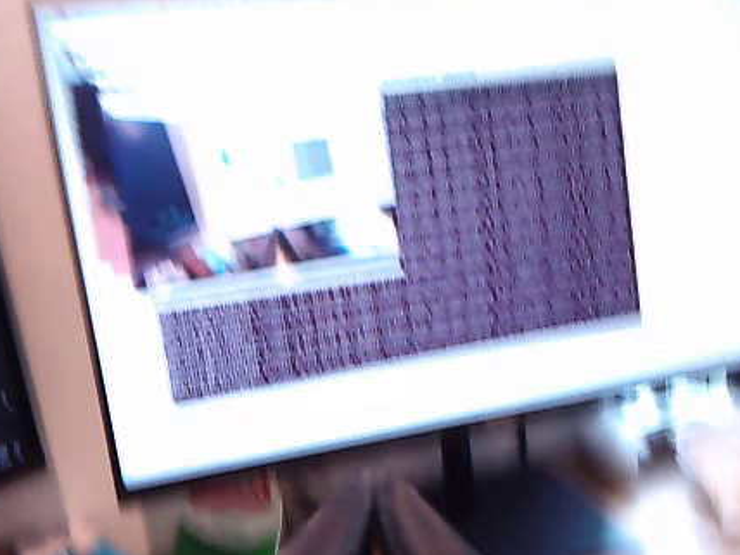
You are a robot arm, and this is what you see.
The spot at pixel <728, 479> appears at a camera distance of 0.63 m.
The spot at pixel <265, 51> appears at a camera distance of 0.52 m.
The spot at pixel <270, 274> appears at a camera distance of 0.53 m.
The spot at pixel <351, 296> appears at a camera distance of 0.54 m.
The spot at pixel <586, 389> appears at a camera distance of 0.59 m.
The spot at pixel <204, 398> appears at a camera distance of 0.52 m.
